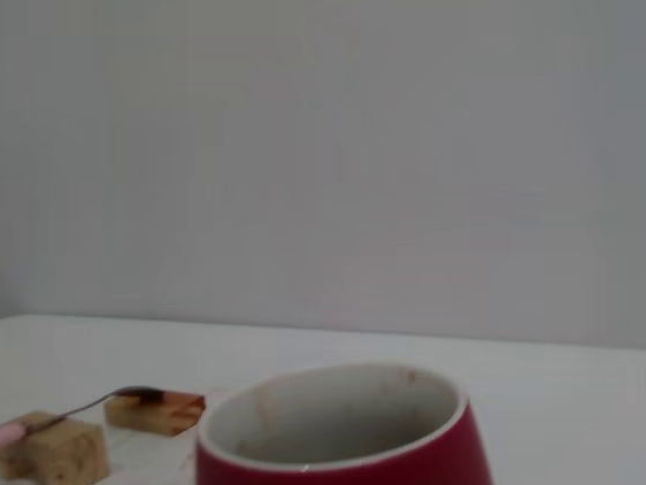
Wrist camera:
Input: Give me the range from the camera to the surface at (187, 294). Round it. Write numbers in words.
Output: sixty-five centimetres
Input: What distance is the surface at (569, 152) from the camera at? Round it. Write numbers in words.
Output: forty-six centimetres
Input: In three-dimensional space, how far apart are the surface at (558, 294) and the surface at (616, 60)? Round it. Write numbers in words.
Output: sixteen centimetres
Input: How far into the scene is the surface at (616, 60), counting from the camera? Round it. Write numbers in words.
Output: forty-three centimetres
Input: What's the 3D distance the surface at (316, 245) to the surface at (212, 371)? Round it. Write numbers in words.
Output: thirteen centimetres
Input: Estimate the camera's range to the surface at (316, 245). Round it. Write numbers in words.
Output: fifty-seven centimetres
